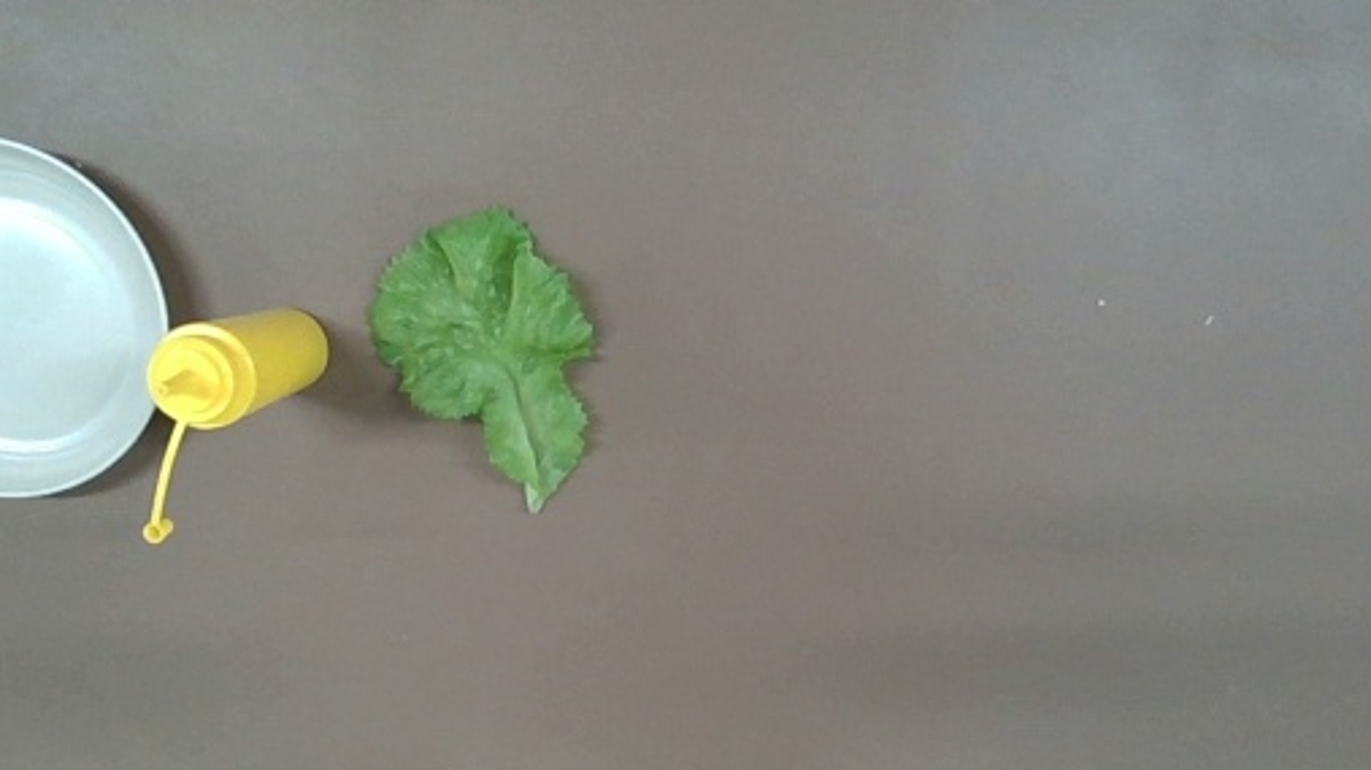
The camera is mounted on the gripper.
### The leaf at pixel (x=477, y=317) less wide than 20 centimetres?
yep

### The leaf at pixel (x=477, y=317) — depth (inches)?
about 23.0 inches

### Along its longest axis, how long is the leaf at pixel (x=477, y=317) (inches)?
about 5.8 inches

